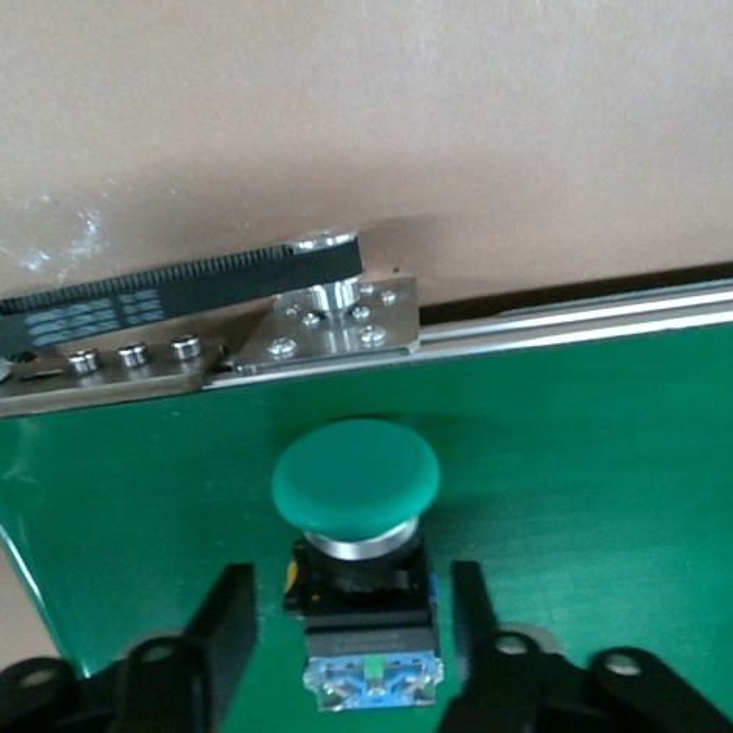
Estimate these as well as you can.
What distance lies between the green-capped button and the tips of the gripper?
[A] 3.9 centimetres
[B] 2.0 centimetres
A
